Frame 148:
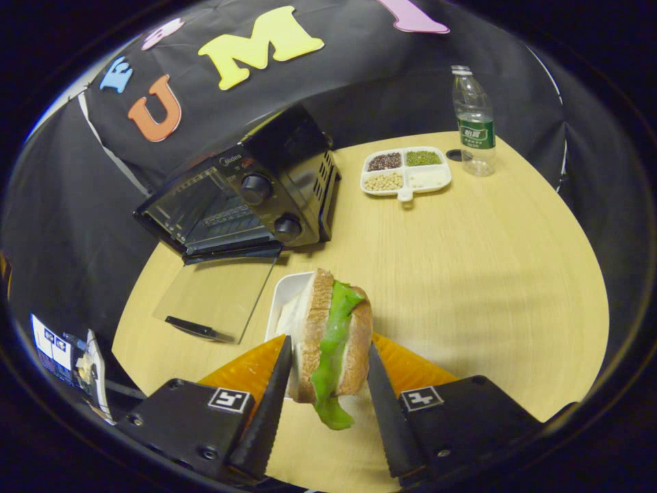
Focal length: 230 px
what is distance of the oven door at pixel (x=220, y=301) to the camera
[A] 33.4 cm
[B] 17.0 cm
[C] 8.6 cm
[A] 33.4 cm
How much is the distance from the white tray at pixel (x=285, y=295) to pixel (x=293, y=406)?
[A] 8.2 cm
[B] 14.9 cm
[B] 14.9 cm
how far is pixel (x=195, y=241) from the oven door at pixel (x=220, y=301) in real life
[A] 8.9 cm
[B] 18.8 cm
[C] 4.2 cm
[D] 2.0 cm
[B] 18.8 cm
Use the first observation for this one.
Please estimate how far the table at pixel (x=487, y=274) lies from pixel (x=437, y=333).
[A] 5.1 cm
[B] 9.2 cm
[B] 9.2 cm
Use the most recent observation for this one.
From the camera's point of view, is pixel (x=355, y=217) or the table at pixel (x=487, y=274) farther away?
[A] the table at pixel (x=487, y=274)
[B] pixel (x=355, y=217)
[B] pixel (x=355, y=217)
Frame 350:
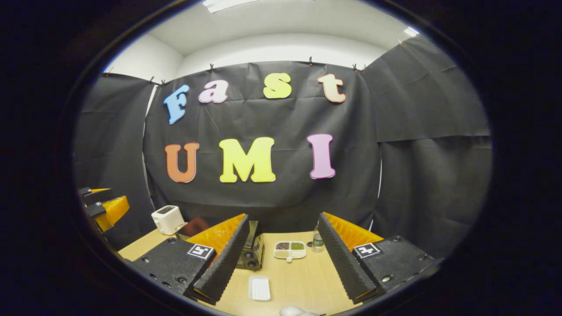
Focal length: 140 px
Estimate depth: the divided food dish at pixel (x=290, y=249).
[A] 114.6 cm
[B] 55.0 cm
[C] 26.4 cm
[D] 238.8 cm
[B] 55.0 cm
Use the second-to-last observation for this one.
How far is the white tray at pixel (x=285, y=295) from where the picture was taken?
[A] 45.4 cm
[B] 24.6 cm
[B] 24.6 cm
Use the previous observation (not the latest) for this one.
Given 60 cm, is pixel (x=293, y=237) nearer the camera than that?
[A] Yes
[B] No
[A] Yes
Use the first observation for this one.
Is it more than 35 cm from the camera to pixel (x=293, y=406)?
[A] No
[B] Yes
[A] No
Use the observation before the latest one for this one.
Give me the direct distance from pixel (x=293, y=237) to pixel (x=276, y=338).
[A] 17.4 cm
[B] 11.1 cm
[A] 17.4 cm
